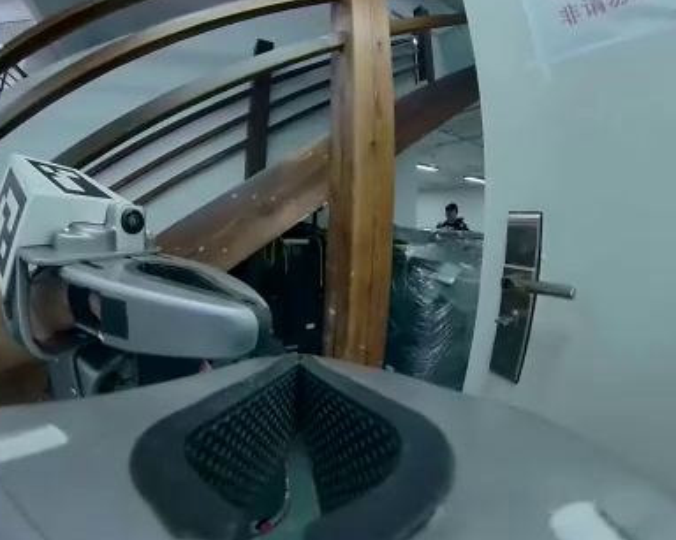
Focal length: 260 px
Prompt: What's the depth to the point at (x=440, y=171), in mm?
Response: 3697

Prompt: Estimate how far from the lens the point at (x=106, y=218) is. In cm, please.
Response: 13.8

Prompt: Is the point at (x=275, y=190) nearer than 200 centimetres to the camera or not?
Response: yes

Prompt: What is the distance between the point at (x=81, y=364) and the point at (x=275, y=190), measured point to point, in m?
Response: 0.719

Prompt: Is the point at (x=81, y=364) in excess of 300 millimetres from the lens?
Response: no

